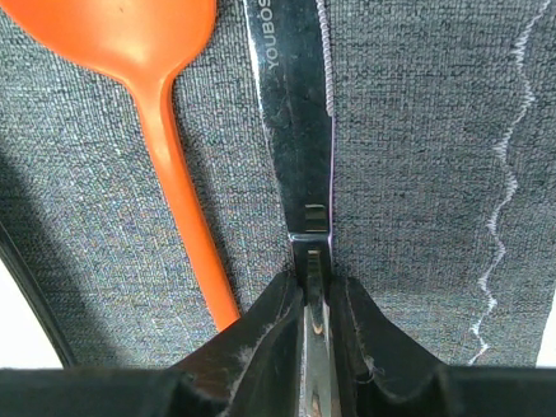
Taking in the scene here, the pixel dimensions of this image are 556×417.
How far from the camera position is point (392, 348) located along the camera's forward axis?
0.09 metres

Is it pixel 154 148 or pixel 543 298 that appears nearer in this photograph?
pixel 154 148

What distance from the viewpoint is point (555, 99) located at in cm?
10.3

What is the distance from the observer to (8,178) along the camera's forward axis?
13.9cm

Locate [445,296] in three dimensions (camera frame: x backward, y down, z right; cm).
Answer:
(-14.5, 2.6, 5.0)

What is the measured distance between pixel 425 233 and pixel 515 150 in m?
0.03

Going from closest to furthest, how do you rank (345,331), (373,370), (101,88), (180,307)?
(373,370)
(345,331)
(101,88)
(180,307)

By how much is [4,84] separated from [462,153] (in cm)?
10.7

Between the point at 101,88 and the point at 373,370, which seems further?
the point at 101,88

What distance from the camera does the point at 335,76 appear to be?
0.11 metres

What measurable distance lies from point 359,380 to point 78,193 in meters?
0.10

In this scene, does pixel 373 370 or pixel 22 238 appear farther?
pixel 22 238

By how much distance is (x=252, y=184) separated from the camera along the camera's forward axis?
0.427ft

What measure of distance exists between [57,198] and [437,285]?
108 millimetres

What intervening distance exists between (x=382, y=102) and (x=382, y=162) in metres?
0.02

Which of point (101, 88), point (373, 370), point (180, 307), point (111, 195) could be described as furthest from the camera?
point (180, 307)

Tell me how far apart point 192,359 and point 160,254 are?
2.73 inches

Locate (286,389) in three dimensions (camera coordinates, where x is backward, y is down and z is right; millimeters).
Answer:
(-100, 37, 2)

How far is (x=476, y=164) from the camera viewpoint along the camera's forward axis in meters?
0.12

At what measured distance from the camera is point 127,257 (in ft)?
0.50

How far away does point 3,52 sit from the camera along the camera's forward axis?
0.12 metres

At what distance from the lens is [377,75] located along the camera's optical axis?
0.11 metres

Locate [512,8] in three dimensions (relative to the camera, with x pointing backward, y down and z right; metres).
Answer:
(-0.094, -0.039, 0.046)
